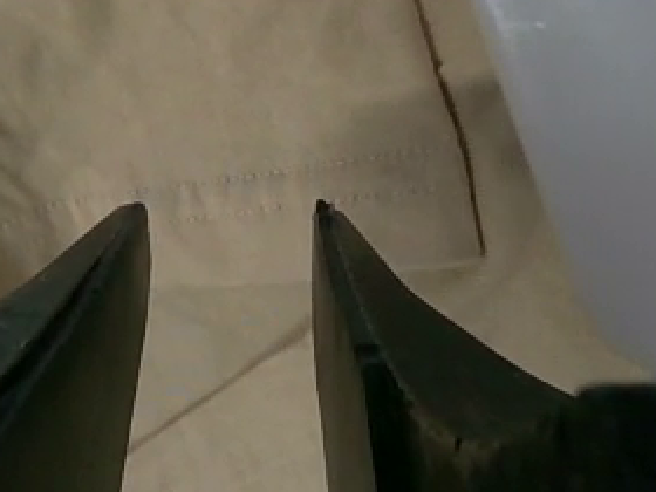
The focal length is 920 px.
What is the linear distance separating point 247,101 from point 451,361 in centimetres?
11.2

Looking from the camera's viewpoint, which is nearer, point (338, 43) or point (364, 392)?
point (364, 392)

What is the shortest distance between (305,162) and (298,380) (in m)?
0.052

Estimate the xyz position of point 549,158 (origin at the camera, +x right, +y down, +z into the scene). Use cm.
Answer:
(4.0, -1.6, 16.9)

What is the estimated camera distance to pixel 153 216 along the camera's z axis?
0.683ft

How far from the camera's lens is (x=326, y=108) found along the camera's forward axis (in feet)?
0.604

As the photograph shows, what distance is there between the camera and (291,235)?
0.198 metres

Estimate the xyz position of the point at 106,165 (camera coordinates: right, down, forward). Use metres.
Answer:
(-0.050, -0.018, 0.206)

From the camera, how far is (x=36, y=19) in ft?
0.616

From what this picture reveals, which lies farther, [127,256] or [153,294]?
[153,294]

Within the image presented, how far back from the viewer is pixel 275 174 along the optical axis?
19.4 cm

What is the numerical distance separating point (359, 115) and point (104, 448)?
0.088 m

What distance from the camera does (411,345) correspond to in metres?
0.092

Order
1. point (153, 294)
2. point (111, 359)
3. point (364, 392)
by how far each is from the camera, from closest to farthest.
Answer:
point (364, 392) → point (111, 359) → point (153, 294)

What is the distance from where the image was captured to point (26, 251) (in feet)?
0.707

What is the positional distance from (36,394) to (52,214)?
5.41 inches

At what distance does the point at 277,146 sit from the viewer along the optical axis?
0.191m

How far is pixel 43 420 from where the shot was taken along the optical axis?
8.7 cm

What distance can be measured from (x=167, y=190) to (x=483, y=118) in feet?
0.241

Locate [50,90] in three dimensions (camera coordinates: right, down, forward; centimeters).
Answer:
(-6.1, -3.4, 19.8)

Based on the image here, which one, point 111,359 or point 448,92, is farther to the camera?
point 448,92

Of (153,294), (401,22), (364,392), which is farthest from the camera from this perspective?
(153,294)

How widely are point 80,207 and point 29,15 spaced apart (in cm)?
4.7
